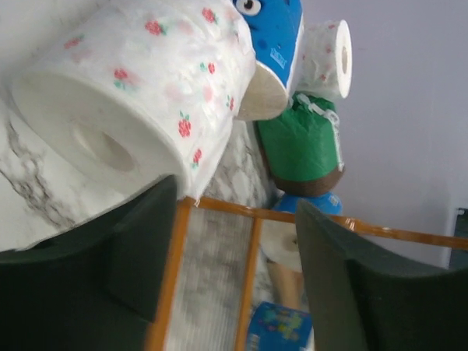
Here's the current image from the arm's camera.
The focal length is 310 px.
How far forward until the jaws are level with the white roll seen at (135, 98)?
The white roll seen at (135, 98) is 36 millimeters ahead.
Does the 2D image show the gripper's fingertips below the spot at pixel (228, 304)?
No.
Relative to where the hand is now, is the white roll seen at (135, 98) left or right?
Easy: left.
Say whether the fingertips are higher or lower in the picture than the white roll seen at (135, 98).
In the picture, the fingertips appear lower than the white roll seen at (135, 98).
